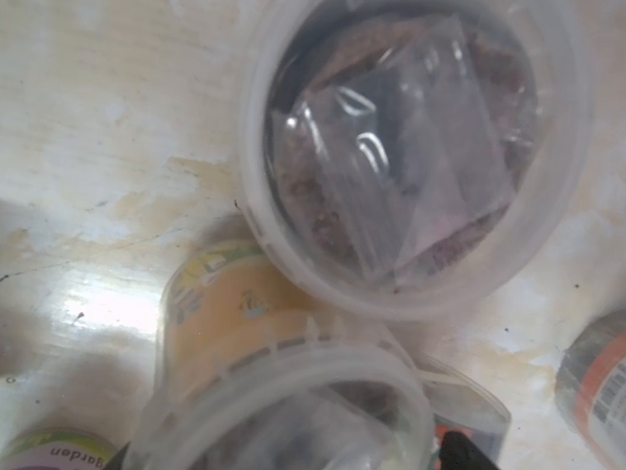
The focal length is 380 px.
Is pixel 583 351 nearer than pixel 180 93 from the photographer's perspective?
No

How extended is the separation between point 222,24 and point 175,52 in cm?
1.7

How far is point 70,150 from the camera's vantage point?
0.12 meters

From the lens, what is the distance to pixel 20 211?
0.12 meters

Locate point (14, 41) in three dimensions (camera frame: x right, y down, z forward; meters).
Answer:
(-0.089, -0.054, 0.111)

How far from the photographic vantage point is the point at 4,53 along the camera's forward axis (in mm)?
111

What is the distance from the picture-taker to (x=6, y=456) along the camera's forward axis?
13.0 centimetres

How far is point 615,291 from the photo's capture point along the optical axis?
0.17 m

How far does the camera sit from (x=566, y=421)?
0.18m

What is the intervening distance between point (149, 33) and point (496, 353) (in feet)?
0.59

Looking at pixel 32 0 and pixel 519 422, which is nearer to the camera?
pixel 32 0

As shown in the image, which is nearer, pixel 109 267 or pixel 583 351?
pixel 109 267

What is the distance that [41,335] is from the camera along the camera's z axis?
0.431 ft

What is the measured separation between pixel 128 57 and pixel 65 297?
0.08 metres

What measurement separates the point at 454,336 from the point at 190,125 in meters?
0.13

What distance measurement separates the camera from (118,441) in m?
0.15

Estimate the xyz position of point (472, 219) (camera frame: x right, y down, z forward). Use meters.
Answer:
(0.035, -0.003, 0.084)

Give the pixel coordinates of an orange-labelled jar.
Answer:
[232, 316]
